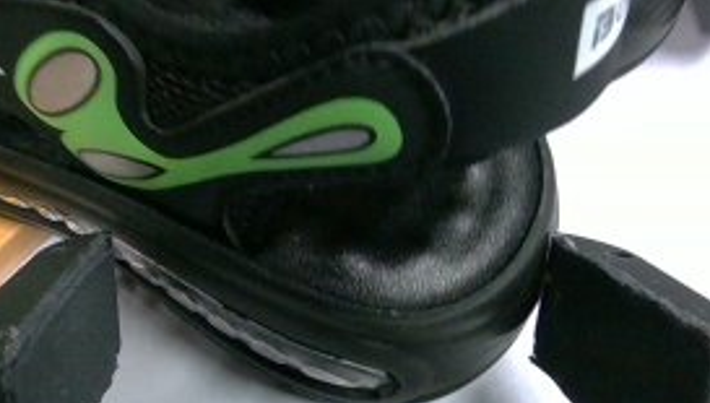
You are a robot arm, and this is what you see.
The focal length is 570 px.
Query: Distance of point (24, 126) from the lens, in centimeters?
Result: Its depth is about 9 centimeters.
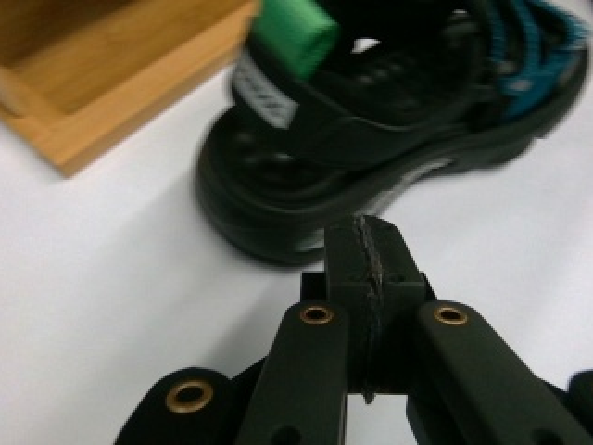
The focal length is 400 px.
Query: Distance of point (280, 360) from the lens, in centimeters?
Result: Its depth is about 6 centimeters.
